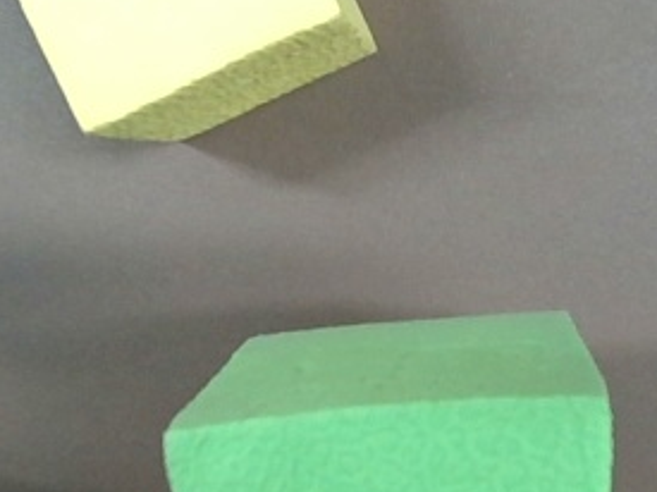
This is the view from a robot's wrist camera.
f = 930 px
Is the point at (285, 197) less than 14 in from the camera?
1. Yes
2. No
1. Yes

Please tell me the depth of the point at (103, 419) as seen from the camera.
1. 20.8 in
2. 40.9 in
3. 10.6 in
3. 10.6 in

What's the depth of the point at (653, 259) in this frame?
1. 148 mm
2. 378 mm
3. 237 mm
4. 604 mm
3. 237 mm

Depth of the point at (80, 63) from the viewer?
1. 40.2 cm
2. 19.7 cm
2. 19.7 cm

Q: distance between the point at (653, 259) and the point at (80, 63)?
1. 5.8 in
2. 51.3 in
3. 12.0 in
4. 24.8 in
1. 5.8 in

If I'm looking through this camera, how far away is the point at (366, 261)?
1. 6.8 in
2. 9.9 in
2. 9.9 in

